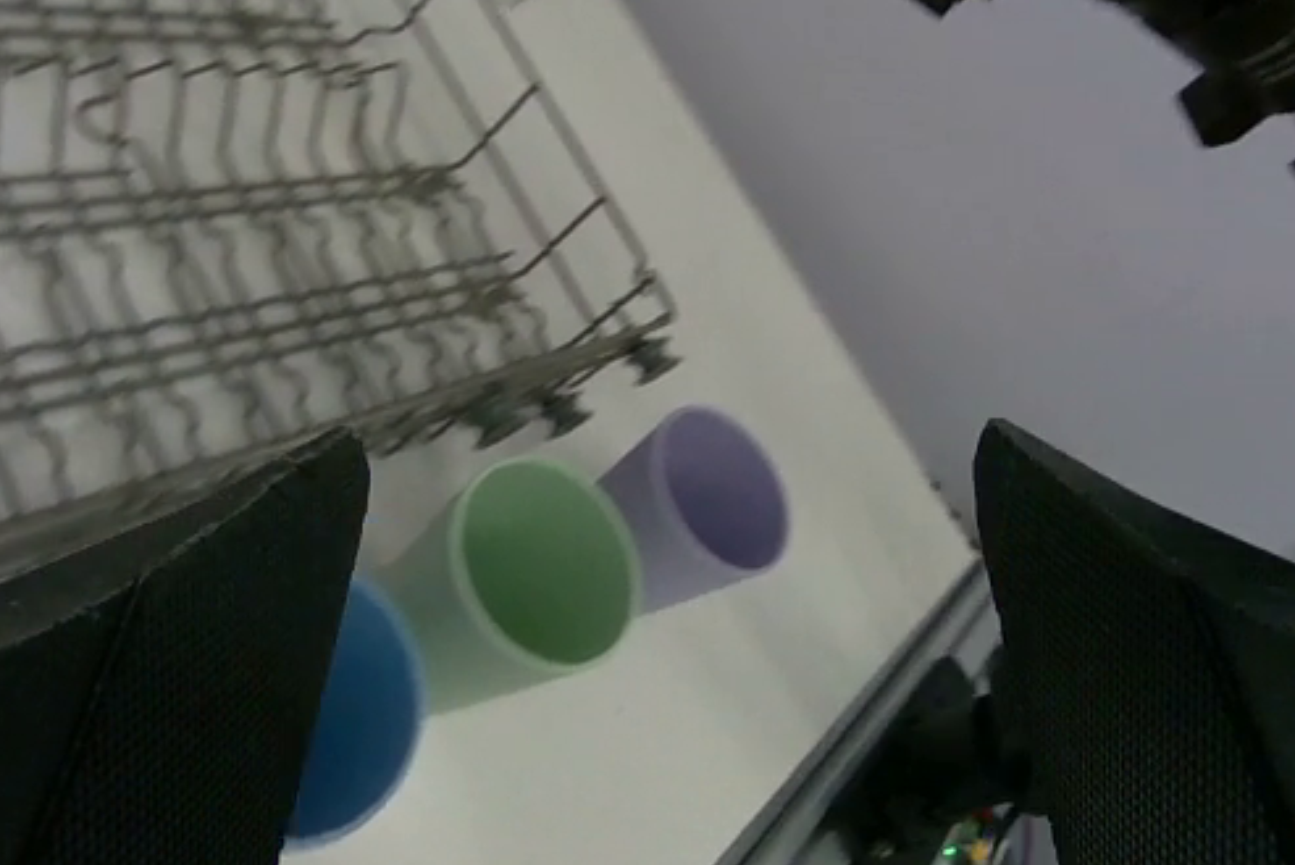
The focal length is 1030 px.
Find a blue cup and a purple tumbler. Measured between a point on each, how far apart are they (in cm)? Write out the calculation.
Blue cup: pixel (369, 726), depth ≈ 34.0 cm
Purple tumbler: pixel (700, 495), depth ≈ 53.1 cm
Offset in the image plane ≈ 12.3 cm
Depth offset = 53.1 - 34.0 = 19.1 cm
Distance = sqrt(offset in the image plane^2 + depth offset^2) = sqrt(12.3^2 + 19.1^2) = 22.7 cm
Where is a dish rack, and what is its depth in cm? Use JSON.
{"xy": [203, 180], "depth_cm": 53.6}
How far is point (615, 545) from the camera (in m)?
0.432
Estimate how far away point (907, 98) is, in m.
0.901
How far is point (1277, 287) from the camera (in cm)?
77.8
